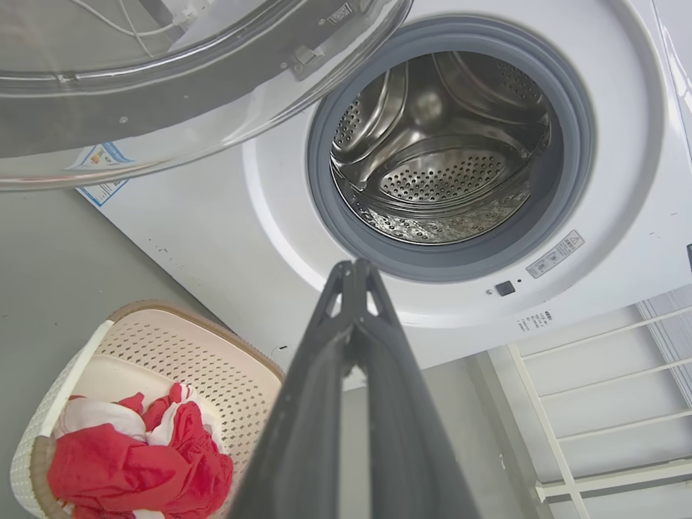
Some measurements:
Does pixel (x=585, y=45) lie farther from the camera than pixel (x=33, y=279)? no
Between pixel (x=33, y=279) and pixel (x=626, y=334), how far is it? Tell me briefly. A straight line from pixel (x=626, y=334) to pixel (x=33, y=279) would be 81.1 in long.
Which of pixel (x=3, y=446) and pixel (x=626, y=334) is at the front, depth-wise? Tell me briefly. In the depth comparison of pixel (x=3, y=446) and pixel (x=626, y=334), the closer one is pixel (x=3, y=446).
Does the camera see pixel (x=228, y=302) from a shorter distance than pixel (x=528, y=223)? no
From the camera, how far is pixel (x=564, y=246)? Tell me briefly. Pixel (x=564, y=246) lies at roughly 18.1 in from the camera.
